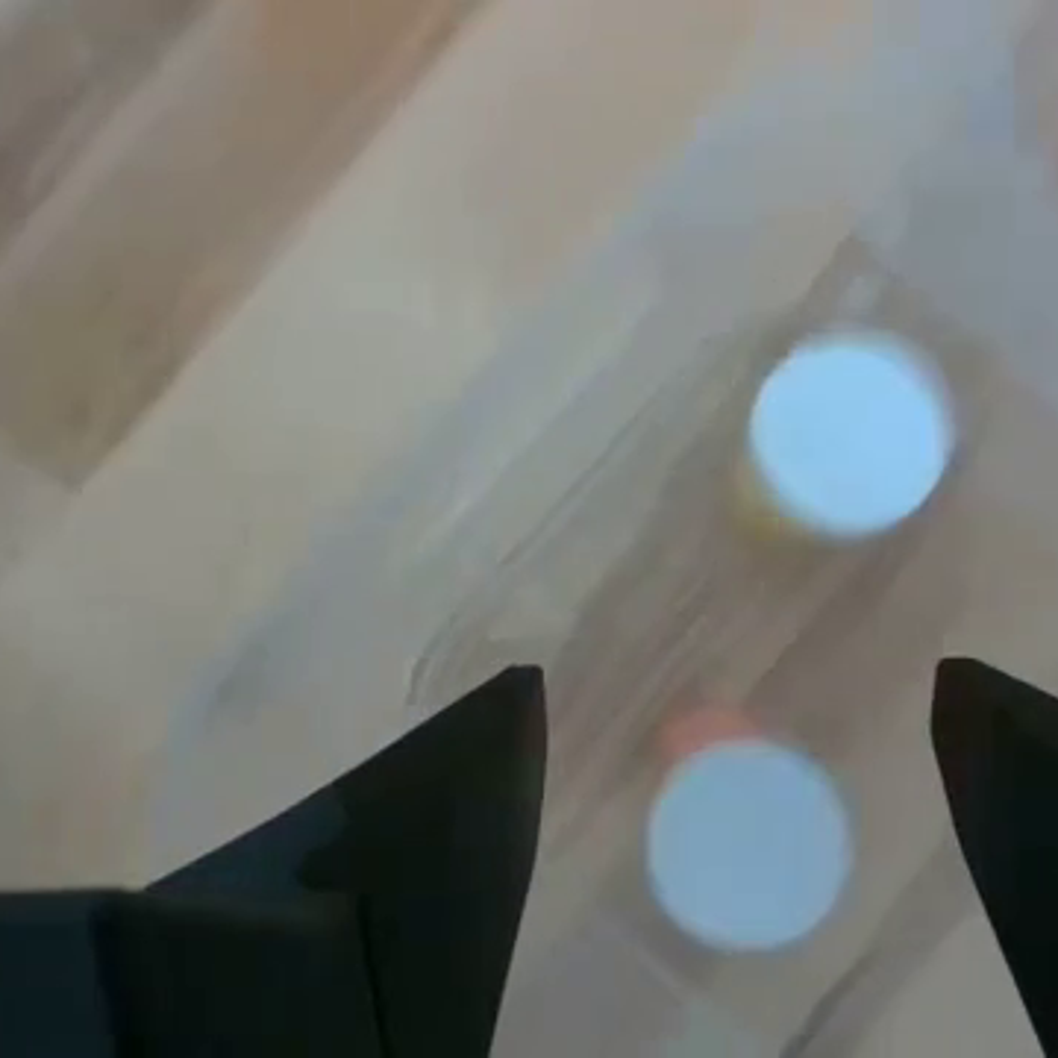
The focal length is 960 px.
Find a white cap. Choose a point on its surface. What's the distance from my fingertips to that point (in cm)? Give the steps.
Where the fingertips would meet: at (734, 705), depth ≈ 11.0 cm
White cap: at (750, 836), depth ≈ 12.6 cm
Ahead = object depth − fingertip depth = 12.6 − 11.0 = 1.6 cm
Right of the fingertips ≈ 0.4 cm
Down from the fingertips ≈ 2.0 cm
Distance = √(ahead² + right² + down²) = √(1.6² + 0.4² + 2.0²) = 2.6 cm
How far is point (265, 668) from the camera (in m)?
0.188
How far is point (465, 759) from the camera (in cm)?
7.9
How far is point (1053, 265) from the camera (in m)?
0.196
